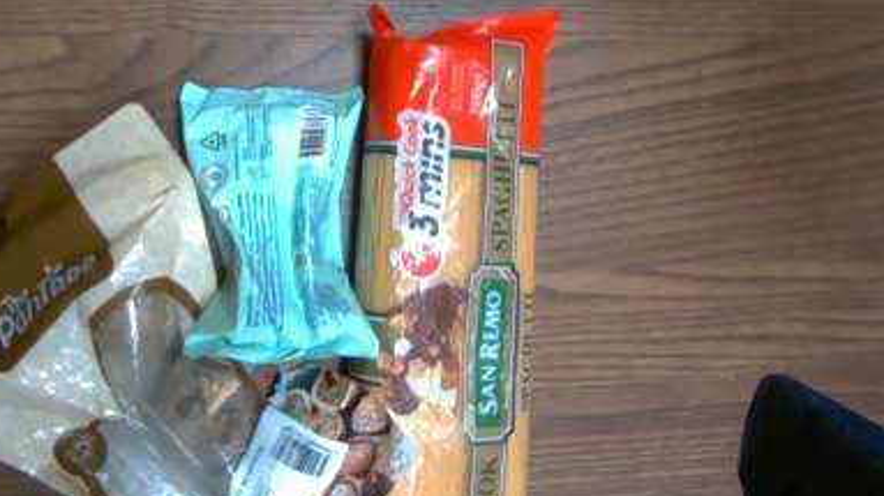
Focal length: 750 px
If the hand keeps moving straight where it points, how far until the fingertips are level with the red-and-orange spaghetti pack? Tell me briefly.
204 mm in the pointing direction.
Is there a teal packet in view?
yes
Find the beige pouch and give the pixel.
(33, 301)
